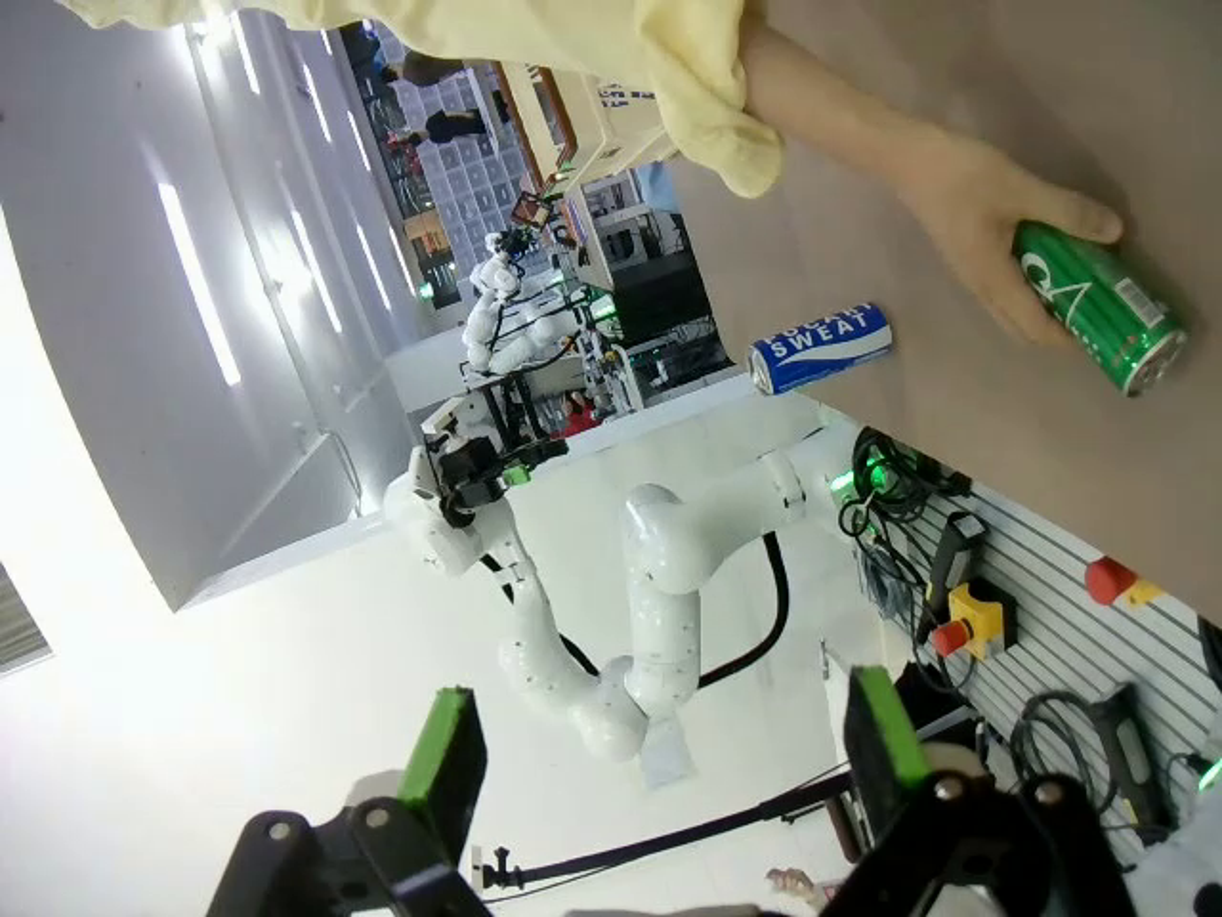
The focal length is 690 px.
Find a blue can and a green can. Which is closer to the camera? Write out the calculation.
Blue can: at (820, 350), depth ≈ 59.8 cm
Green can: at (1098, 306), depth ≈ 28.8 cm
Comparison: 28.8 < 59.8
Closer: green can
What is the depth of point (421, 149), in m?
6.513
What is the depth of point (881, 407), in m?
0.672
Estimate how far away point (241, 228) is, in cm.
344.6
